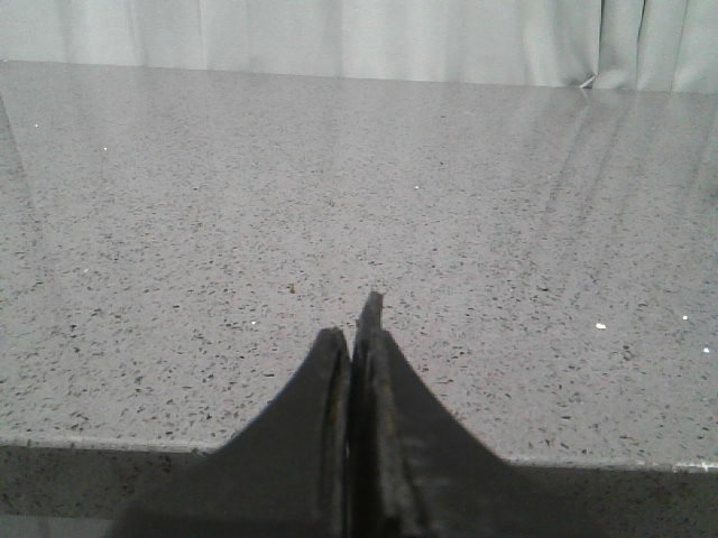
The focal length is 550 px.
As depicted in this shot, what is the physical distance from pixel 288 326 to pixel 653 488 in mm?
151

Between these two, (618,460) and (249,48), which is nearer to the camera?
(618,460)

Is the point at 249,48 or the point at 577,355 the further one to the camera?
the point at 249,48

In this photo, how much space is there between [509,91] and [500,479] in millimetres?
714

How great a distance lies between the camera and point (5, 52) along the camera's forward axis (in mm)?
752

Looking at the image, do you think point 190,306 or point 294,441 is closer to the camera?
point 294,441

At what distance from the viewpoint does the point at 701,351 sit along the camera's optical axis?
0.799 feet

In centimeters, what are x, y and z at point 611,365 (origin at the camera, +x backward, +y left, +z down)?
(-23.2, -10.5, 5.1)

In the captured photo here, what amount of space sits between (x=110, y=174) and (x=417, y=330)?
10.75 inches

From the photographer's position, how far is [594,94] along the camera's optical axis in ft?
2.358

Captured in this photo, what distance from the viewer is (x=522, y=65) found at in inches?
29.39

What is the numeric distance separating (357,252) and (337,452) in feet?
0.772

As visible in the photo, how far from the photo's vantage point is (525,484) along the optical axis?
65 millimetres

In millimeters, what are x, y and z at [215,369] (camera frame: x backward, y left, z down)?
(-220, 57, 50)

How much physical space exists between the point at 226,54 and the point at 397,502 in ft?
2.481

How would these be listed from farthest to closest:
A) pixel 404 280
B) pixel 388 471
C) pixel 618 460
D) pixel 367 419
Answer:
1. pixel 404 280
2. pixel 618 460
3. pixel 367 419
4. pixel 388 471

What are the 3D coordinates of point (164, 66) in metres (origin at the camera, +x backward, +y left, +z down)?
(-0.752, 0.266, -0.241)

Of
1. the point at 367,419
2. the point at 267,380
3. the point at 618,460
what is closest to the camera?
the point at 367,419

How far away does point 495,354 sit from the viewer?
0.773 ft

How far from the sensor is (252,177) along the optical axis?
1.342ft

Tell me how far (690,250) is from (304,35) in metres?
0.555

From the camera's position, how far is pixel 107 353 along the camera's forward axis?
226 mm

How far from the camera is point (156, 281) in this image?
0.276 m
